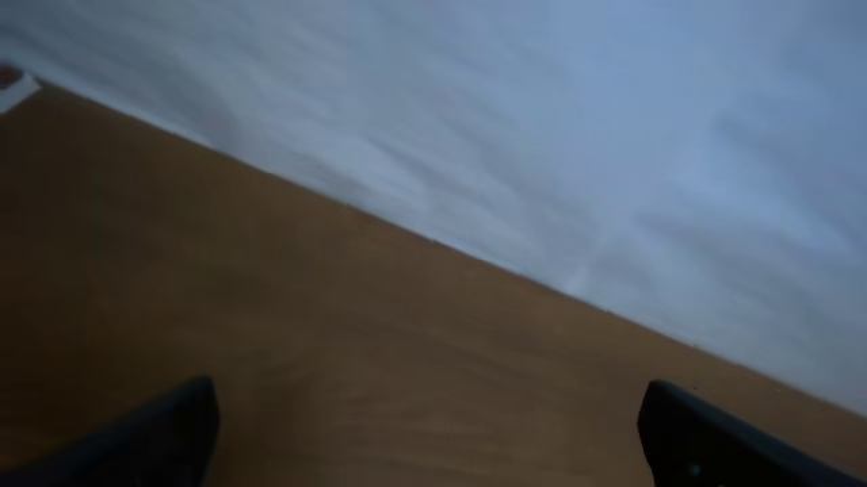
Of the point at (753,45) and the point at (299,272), the point at (299,272) is lower.
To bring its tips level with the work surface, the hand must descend 32.1cm.
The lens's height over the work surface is 40.7cm.
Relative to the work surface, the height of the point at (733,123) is 31.2cm.
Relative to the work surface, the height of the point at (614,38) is 33.5cm.
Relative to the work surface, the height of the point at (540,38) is 30.6cm.
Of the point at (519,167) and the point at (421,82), the point at (421,82) is higher.
